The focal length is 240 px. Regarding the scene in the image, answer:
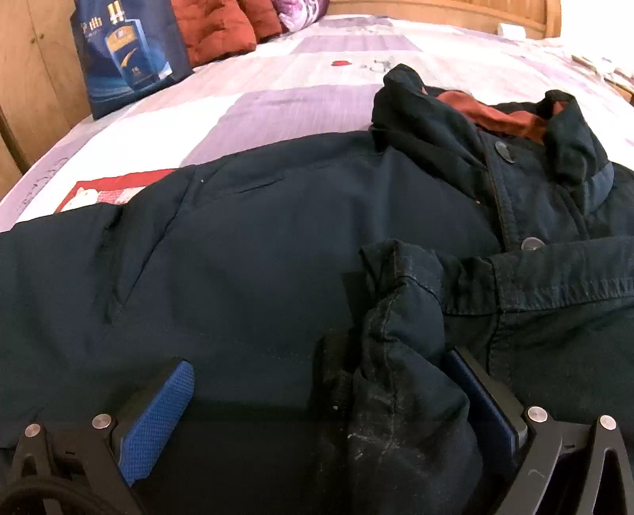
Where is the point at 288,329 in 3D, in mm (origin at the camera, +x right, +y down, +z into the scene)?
(-10, 29, 106)

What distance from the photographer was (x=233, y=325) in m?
0.109

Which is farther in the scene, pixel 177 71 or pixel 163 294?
pixel 177 71

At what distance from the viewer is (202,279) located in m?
0.118

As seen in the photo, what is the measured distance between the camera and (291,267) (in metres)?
0.118

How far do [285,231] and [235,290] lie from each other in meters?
0.040

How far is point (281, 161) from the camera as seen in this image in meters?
0.151

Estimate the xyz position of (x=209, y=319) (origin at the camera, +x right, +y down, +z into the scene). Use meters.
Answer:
(-0.049, 0.026, 0.110)

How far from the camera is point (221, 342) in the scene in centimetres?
10.6

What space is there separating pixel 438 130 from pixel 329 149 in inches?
3.23

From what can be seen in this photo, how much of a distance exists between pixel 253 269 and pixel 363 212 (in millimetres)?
64

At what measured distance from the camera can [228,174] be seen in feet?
0.484

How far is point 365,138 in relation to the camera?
157 mm

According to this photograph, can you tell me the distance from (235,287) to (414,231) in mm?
95

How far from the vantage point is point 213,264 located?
0.120 meters

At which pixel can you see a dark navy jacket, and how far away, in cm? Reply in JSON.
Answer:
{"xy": [277, 237], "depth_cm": 12.6}

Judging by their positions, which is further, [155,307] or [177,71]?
[177,71]
